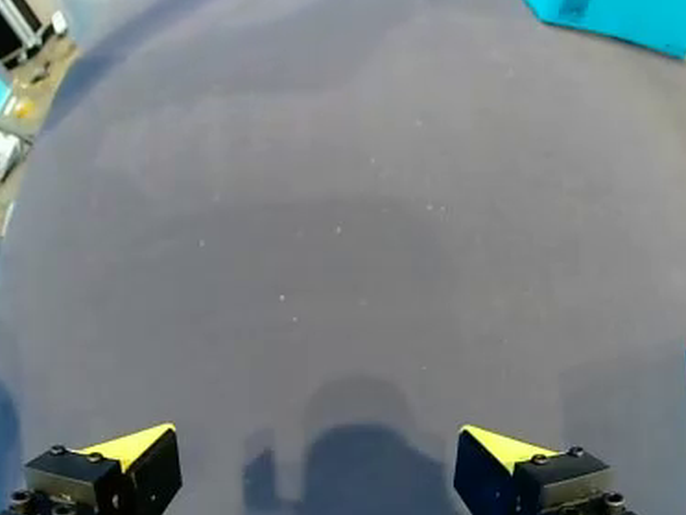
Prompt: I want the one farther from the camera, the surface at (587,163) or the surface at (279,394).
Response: the surface at (587,163)

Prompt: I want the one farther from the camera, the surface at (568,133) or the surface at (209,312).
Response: the surface at (568,133)

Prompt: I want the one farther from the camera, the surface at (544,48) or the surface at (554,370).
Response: the surface at (544,48)

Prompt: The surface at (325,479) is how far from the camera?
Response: ~21.3 centimeters

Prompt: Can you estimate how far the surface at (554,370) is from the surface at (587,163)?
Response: ~19.2 centimeters

